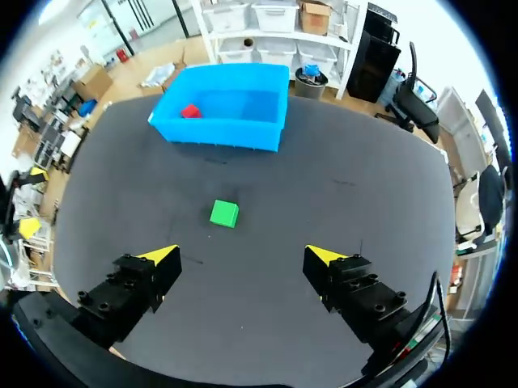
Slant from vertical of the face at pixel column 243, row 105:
88 deg
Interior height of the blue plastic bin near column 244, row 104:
68 millimetres
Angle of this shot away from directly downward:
18 deg
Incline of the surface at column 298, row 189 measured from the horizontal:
0 deg
